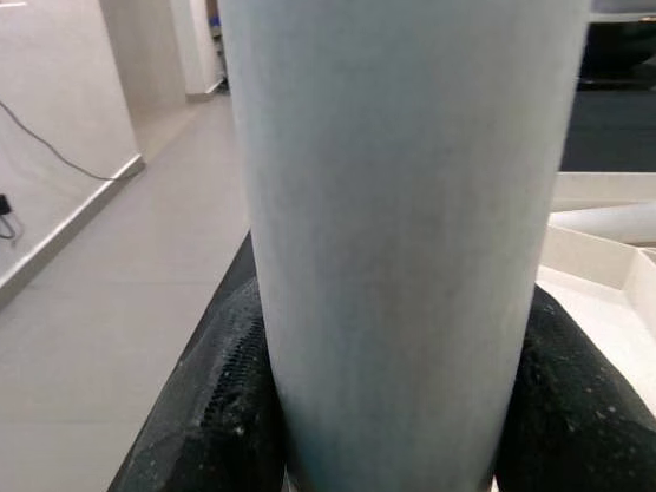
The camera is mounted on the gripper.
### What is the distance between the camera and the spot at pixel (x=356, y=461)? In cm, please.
6 cm

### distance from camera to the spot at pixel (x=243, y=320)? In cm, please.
7 cm

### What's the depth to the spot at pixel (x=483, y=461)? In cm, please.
7 cm

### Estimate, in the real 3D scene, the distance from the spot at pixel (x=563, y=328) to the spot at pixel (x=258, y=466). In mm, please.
46 mm

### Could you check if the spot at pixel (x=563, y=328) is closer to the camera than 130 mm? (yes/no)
Yes

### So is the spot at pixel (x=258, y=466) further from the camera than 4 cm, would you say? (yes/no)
Yes

